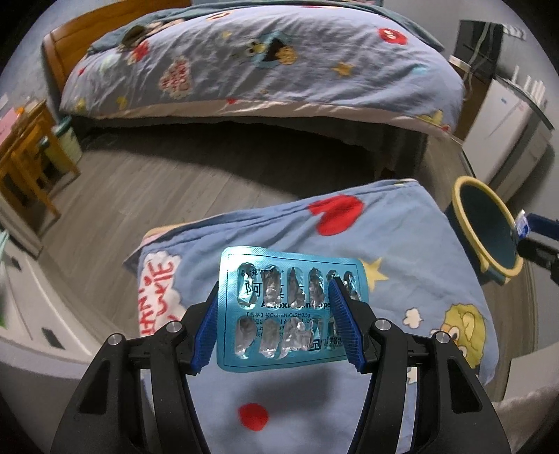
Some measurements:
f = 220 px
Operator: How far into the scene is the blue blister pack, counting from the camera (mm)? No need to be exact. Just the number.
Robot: 104
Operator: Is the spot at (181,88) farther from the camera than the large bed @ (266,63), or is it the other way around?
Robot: spot at (181,88)
